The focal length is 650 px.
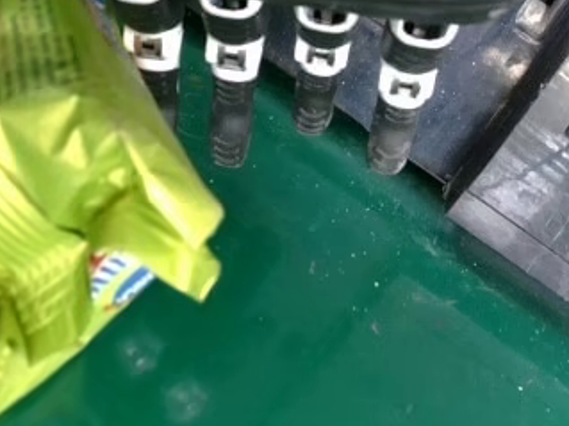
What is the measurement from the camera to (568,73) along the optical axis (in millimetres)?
185

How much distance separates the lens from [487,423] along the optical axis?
0.156m

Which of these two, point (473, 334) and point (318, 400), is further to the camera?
point (473, 334)

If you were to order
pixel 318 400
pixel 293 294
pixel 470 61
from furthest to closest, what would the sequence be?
pixel 470 61
pixel 293 294
pixel 318 400

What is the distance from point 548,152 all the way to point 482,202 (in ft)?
0.087

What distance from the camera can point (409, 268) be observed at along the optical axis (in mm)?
198

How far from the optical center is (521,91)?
0.206 m

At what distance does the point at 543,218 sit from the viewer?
0.200 meters

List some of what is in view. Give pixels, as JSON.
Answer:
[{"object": "biscuit packet", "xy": [32, 166]}]

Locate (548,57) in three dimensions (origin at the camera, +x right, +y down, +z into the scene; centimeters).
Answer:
(8.7, -4.9, 20.0)

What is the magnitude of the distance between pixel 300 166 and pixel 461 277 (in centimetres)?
6.4

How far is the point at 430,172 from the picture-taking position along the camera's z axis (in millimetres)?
239

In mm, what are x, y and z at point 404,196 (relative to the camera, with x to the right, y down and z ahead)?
(43, -5, 235)

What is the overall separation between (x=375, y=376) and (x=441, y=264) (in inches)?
2.70

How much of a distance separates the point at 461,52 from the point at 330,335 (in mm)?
120

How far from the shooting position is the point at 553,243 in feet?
0.659

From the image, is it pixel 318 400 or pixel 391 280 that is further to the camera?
pixel 391 280

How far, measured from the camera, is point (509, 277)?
0.744 feet
